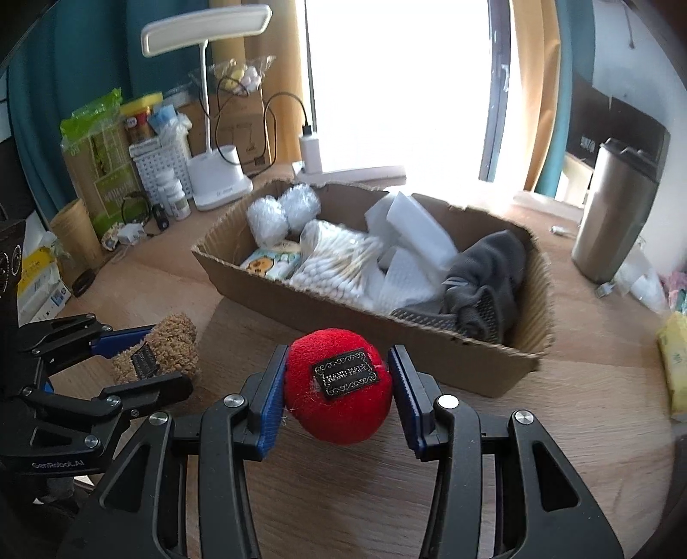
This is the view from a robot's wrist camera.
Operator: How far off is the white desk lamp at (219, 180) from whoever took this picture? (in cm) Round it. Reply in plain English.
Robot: Judging by eye, the white desk lamp at (219, 180) is 39 cm from the camera.
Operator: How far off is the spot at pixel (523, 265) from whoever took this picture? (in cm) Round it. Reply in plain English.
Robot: Judging by eye, the spot at pixel (523, 265) is 17 cm from the camera.
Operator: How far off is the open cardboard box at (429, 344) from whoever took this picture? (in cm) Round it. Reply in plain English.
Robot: Judging by eye, the open cardboard box at (429, 344) is 13 cm from the camera.
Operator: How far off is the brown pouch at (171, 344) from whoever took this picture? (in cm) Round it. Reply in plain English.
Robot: Judging by eye, the brown pouch at (171, 344) is 13 cm from the camera.
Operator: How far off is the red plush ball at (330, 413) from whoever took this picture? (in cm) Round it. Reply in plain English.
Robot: Judging by eye, the red plush ball at (330, 413) is 9 cm from the camera.
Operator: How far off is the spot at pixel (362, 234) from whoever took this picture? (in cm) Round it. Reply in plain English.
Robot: Judging by eye, the spot at pixel (362, 234) is 22 cm from the camera.
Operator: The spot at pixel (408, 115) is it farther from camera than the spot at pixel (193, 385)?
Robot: yes
